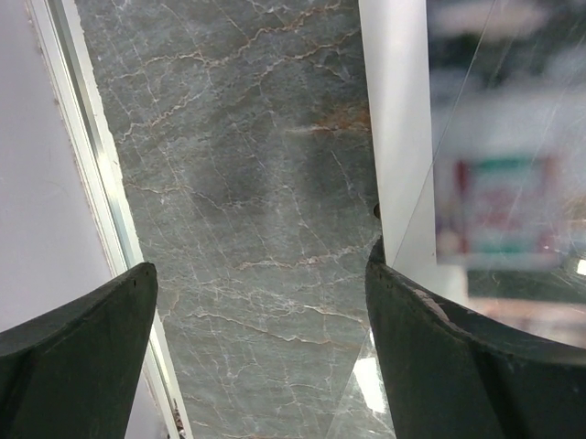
(1) Measure pixel (358,330) to pixel (84,210), straight line. Use millimetres. Reply in plain English.
Solution: I get 200 millimeters.
(2) is pixel (578,88) behind pixel (358,330) depth-wise
Solution: Nope.
(3) how far away is pixel (110,292) from pixel (43,74)
Use millimetres. Reply in plain English.
Solution: I get 181 millimeters.
(4) How far into the scene is pixel (343,224), counting from the camera? Use millimetres. Reply in plain English.
Solution: Its depth is about 148 millimeters.
(5) How far back from the lens is pixel (426,68)? Use millimetres. Reply in plain English.
Solution: Roughly 112 millimeters.
